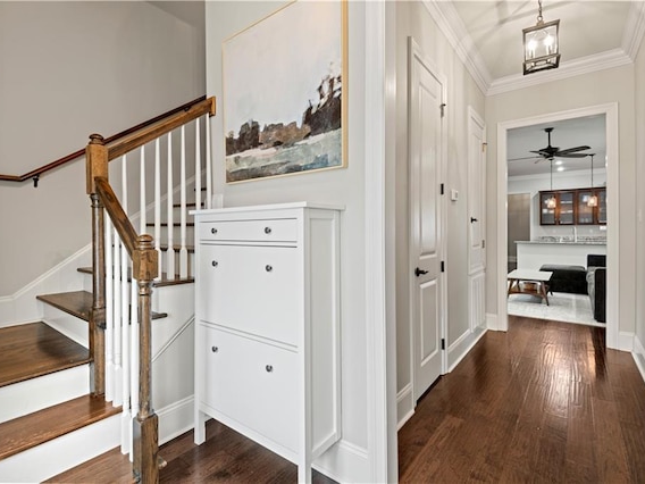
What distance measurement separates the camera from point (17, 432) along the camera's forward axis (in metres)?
1.50

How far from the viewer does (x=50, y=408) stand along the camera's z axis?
1.70 metres

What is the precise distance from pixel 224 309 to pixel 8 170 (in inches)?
84.3

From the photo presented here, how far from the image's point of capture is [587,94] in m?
3.77

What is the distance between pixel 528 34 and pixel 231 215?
260 centimetres

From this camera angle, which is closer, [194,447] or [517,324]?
[194,447]

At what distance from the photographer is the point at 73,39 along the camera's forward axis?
283 centimetres

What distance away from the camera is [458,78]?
3.32 metres

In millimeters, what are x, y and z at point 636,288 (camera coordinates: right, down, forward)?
(2993, 438, 3412)

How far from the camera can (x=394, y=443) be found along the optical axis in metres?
1.61

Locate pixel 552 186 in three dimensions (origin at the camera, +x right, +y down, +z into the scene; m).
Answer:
(6.15, -1.48, 9.50)

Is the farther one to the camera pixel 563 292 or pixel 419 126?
pixel 563 292

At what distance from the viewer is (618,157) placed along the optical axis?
11.6 feet

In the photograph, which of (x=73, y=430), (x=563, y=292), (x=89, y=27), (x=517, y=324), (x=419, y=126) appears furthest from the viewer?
(x=563, y=292)

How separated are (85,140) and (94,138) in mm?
1461

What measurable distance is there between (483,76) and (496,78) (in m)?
0.33

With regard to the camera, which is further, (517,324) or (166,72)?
(517,324)

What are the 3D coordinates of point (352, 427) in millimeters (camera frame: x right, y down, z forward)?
(139, 873, 1639)

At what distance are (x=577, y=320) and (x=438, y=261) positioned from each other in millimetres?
3055

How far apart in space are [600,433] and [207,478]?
7.17 feet

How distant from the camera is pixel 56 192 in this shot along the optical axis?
2.75 metres

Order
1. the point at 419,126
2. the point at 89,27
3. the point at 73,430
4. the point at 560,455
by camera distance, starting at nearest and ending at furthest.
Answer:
1. the point at 73,430
2. the point at 560,455
3. the point at 419,126
4. the point at 89,27

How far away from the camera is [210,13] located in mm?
2346
